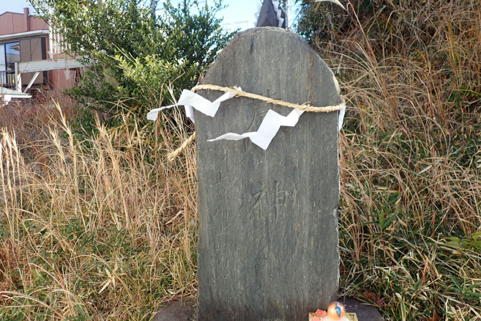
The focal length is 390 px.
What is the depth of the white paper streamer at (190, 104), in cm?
126.5
